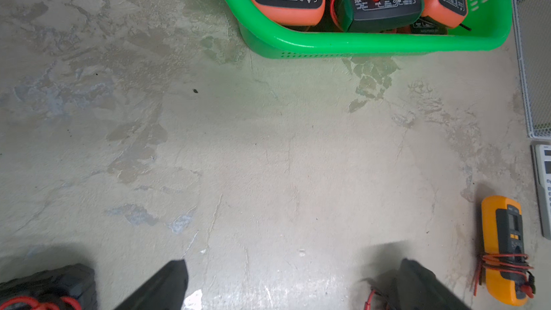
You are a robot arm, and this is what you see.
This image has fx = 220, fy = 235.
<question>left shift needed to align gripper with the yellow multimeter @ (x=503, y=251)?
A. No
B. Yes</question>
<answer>A</answer>
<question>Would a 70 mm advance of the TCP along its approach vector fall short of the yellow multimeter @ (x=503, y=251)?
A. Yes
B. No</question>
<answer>A</answer>
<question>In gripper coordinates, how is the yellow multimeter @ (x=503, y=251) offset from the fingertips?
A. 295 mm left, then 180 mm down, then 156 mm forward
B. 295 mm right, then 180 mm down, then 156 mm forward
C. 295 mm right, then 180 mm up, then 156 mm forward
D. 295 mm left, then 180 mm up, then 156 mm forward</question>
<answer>B</answer>
